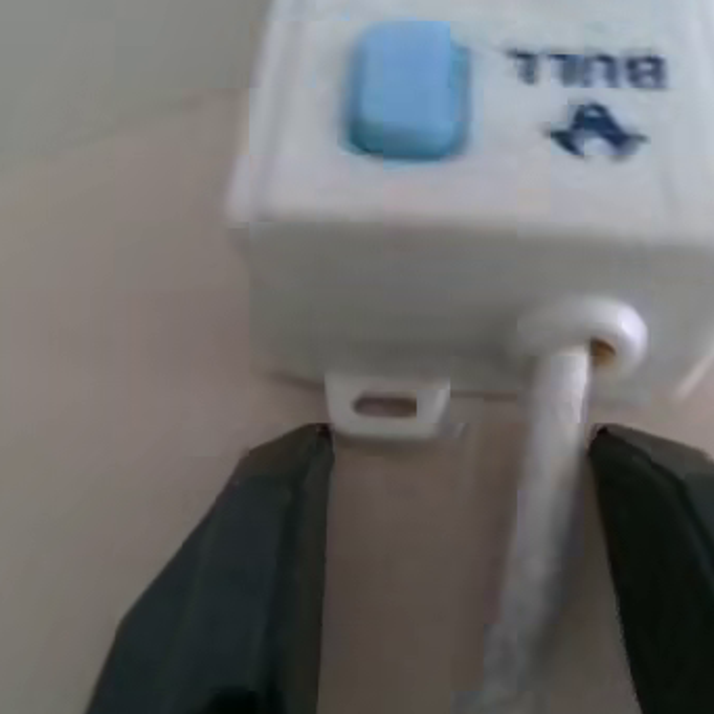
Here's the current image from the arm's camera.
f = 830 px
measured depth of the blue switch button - 8.6 cm
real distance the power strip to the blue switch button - 1.1 cm
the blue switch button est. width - 1.3 cm
